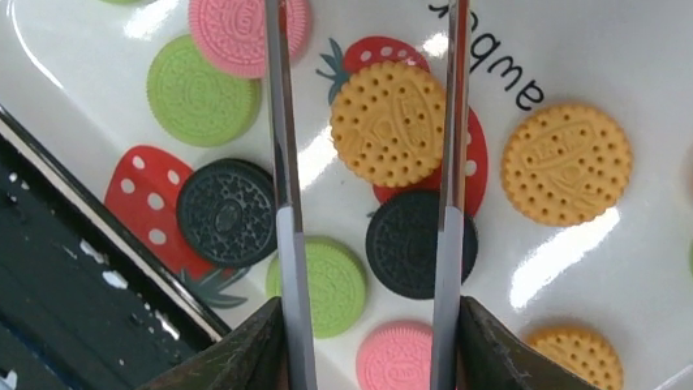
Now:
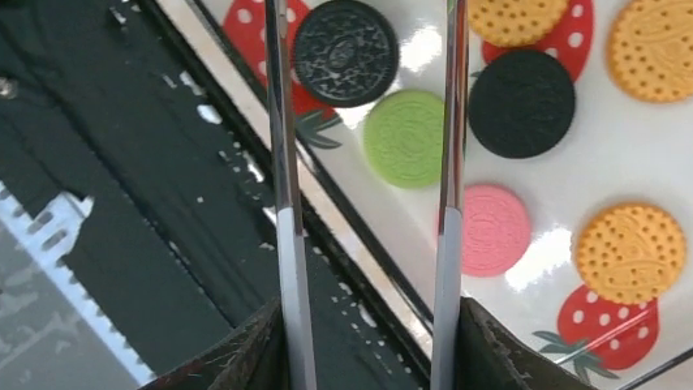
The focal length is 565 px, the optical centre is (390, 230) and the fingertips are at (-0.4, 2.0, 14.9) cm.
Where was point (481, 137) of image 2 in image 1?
[384, 281]
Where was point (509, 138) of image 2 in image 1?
[412, 282]
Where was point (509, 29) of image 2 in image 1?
[393, 172]
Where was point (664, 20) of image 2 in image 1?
[556, 144]
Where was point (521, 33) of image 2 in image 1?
[406, 175]
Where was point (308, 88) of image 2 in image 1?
[199, 253]
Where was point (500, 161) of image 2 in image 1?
[409, 302]
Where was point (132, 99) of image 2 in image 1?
[37, 274]
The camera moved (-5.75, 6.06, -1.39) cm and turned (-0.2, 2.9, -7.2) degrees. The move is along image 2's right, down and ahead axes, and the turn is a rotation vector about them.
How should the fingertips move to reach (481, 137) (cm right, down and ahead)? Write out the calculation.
In image 1: (384, 281)
Lens distortion: small
Without the rotation = (384, 281) rotated by (0.2, -2.9, 7.2) degrees = (349, 276)
Parallax in y = 276 − 137 = 139 px
Pixels from centre = 276 − 230 = 46 px
Depth = (focal length × move down − pixels from centre × move ahead) ÷ parallax = (565 × 6.06 − 46 × (-1.39)) ÷ 139 = (3423.9 − (-63.94)) ÷ 139 = 3487.84 ÷ 139 = 25.1 cm
Right of the camera = (x − centre x) × depth ÷ focal length = (481 − 390) × 25.1 ÷ 565 = 4.0 cm
Down from the camera = (y − centre y) × depth ÷ focal length = (137 − 230) × 25.1 ÷ 565 = -4.1 cm
Offset = (right, down, depth) − fingertips = (4.0, -4.1, 25.1) − (-0.4, 2.0, 14.9) = (4.4, -6.1, 10.2) cm
Between the fingers? no
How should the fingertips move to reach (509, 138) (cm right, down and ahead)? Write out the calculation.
In image 1: (412, 282)
Lens distortion: small
Without the rotation = (412, 282) rotated by (0.2, -2.9, 7.2) degrees = (377, 281)
Parallax in y = 281 − 138 = 143 px
Pixels from centre = 281 − 230 = 51 px
Depth = (focal length × move down − pixels from centre × move ahead) ÷ parallax = (565 × 6.06 − 51 × (-1.39)) ÷ 143 = (3423.9 − (-70.89)) ÷ 143 = 3494.79 ÷ 143 = 24.4 cm
Right of the camera = (x − centre x) × depth ÷ focal length = (509 − 390) × 24.4 ÷ 565 = 5.1 cm
Down from the camera = (y − centre y) × depth ÷ focal length = (138 − 230) × 24.4 ÷ 565 = -4.0 cm
Offset = (right, down, depth) − fingertips = (5.1, -4.0, 24.4) − (-0.4, 2.0, 14.9) = (5.5, -6.0, 9.5) cm
Between the fingers? no
